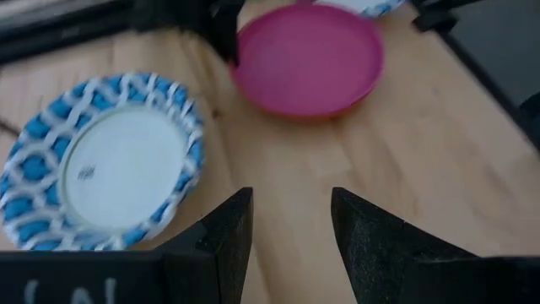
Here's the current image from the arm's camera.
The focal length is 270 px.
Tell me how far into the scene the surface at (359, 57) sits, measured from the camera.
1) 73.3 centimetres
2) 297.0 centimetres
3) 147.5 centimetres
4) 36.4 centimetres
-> 4)
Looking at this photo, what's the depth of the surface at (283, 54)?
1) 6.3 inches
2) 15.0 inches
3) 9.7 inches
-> 2)
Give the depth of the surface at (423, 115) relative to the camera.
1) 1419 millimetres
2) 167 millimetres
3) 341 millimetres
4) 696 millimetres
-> 3)
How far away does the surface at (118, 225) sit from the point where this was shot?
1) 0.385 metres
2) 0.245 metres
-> 2)
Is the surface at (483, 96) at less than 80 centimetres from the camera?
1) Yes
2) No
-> 1)
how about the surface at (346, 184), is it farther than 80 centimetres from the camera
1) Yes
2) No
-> 2)
